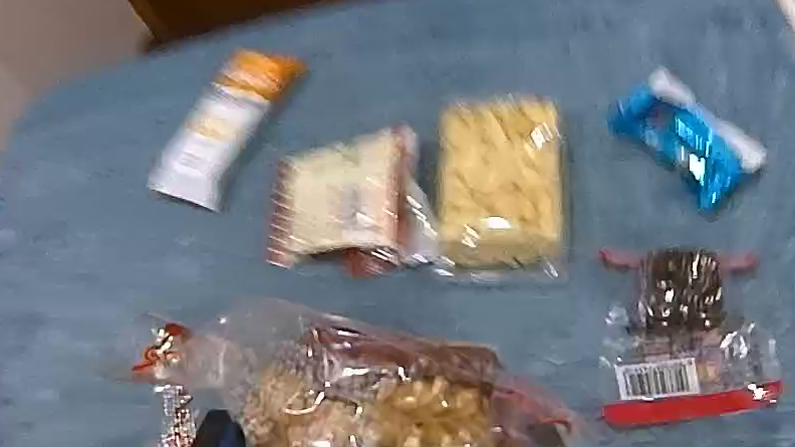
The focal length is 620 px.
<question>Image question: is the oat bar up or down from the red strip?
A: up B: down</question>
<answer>A</answer>
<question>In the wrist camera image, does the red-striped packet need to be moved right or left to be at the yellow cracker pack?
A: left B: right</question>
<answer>B</answer>
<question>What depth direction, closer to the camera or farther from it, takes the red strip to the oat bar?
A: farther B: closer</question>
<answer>A</answer>
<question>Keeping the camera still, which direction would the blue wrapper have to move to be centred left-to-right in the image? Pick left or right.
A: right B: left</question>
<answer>B</answer>
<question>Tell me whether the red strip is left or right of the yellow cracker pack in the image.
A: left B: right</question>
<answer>B</answer>
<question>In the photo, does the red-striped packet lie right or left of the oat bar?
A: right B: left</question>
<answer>A</answer>
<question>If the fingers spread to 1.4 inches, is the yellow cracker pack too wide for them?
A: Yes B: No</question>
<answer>A</answer>
